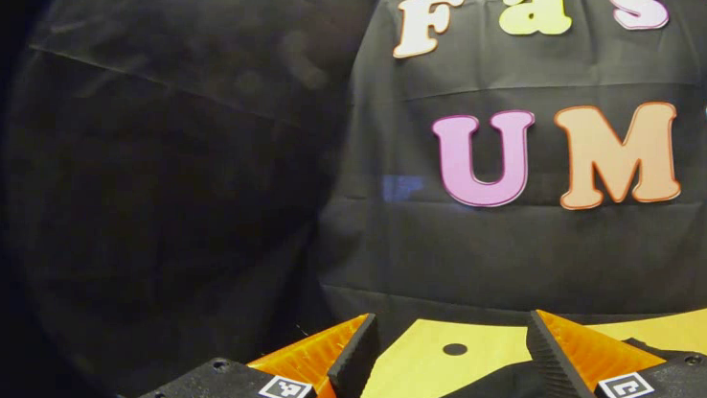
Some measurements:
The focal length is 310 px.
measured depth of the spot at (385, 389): 435 millimetres.
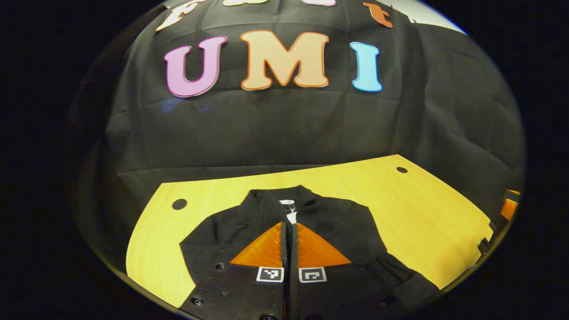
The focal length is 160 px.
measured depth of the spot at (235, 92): 511 millimetres.
